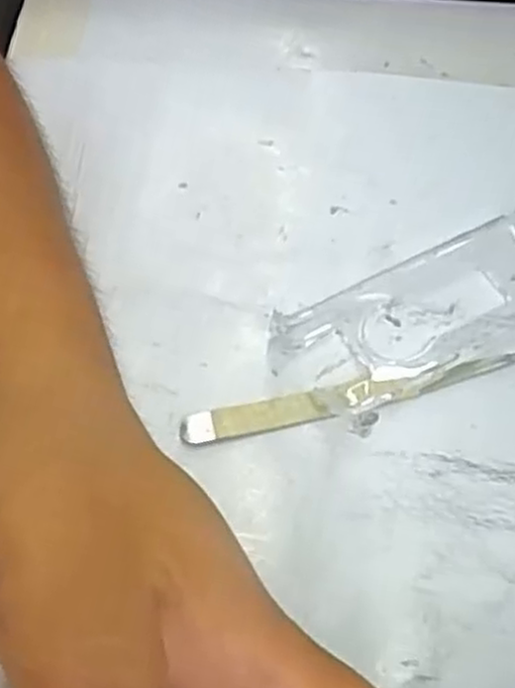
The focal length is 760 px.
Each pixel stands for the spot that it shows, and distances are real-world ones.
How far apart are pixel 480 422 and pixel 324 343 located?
0.06m

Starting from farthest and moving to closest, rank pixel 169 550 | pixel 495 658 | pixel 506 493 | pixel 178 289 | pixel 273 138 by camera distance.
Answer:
pixel 273 138
pixel 178 289
pixel 506 493
pixel 495 658
pixel 169 550

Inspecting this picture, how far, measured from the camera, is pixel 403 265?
0.29 metres

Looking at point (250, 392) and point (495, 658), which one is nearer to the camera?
point (495, 658)

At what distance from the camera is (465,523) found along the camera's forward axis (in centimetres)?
24.4

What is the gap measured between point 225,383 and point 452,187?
0.393ft

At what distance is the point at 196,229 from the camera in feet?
0.96

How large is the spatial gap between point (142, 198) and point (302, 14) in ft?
0.42

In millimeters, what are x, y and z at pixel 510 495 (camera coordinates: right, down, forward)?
(81, 49, 250)

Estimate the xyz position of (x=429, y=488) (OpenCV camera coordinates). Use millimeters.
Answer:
(55, 47, 250)

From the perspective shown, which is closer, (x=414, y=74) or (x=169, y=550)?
(x=169, y=550)

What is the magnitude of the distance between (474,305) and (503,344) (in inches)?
0.69

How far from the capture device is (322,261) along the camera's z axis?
0.29 meters

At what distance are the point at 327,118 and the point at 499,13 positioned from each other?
0.356 ft

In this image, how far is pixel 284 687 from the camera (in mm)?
133

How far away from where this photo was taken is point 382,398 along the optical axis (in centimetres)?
26.4

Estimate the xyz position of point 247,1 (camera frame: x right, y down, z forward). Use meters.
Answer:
(-0.006, -0.157, 0.361)

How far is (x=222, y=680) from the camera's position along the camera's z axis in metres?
0.13

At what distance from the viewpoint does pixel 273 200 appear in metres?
0.30

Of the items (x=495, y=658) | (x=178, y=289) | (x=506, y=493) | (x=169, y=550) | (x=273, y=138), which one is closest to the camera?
(x=169, y=550)

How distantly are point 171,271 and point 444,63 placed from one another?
159 millimetres

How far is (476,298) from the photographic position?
0.931ft

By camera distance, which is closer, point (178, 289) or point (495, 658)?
point (495, 658)
